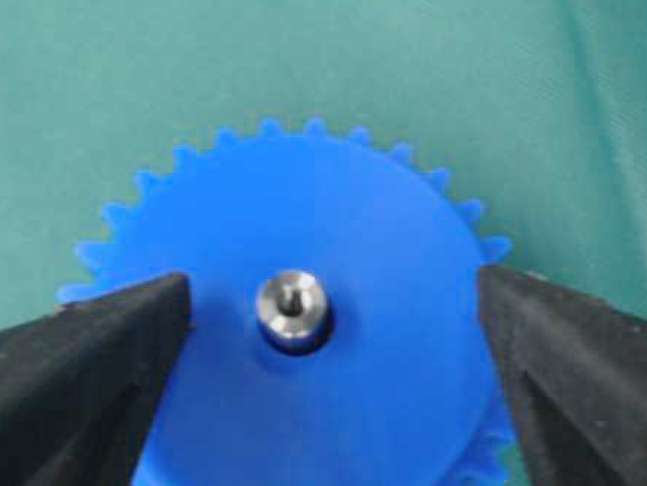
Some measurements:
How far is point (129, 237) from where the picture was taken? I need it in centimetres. 18.4
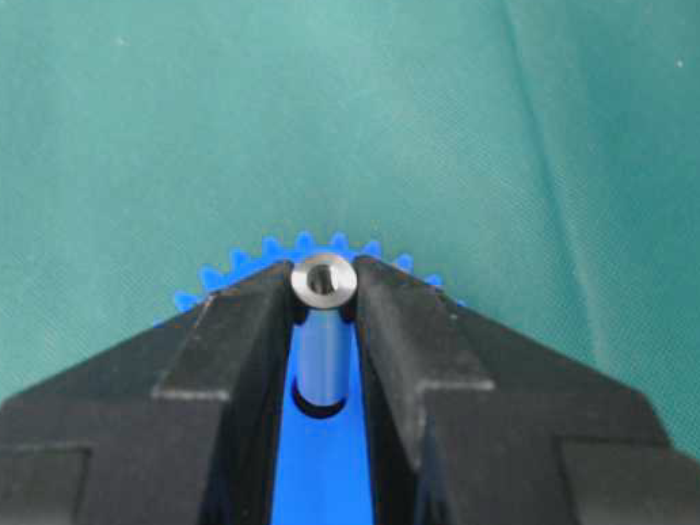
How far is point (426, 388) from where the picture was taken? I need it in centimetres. 9.1
